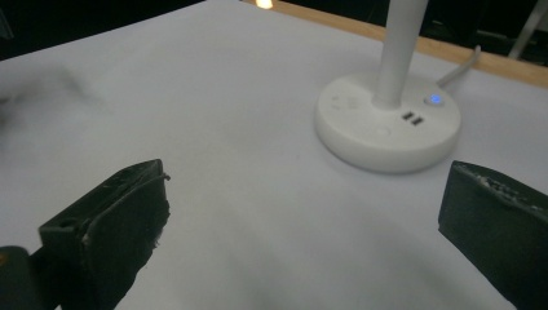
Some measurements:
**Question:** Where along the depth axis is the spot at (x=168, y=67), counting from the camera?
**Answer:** about 15.0 in

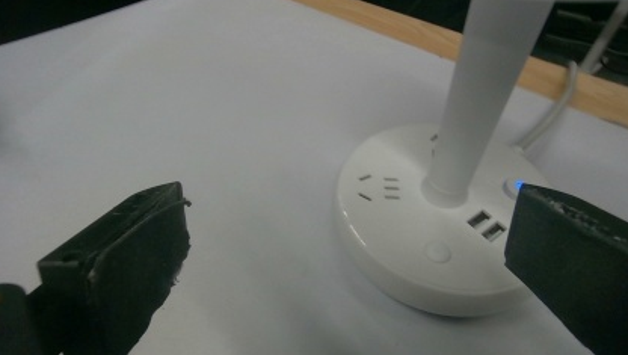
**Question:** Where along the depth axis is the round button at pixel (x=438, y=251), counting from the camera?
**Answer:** about 6.1 in

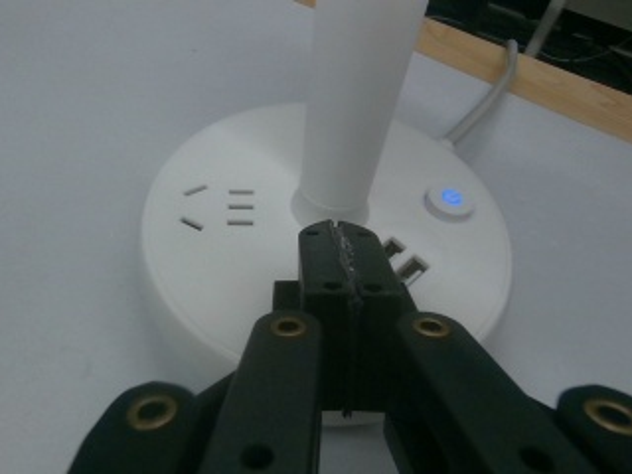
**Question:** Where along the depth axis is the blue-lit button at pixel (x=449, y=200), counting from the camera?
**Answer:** about 5.6 in

